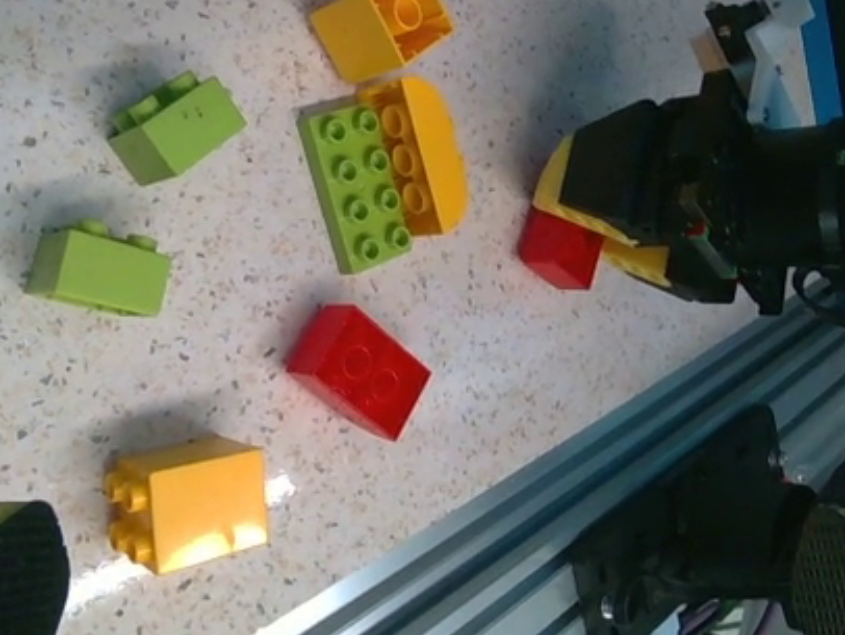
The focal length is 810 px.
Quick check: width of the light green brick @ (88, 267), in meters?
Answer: Approximately 0.022 meters
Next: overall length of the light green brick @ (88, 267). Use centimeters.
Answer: Approximately 4.1 centimeters
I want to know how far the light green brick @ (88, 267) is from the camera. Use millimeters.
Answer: Approximately 234 millimeters
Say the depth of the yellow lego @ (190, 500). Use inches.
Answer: Approximately 9.8 inches
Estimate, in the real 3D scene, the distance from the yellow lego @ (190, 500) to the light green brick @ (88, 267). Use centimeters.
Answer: Approximately 7.8 centimeters
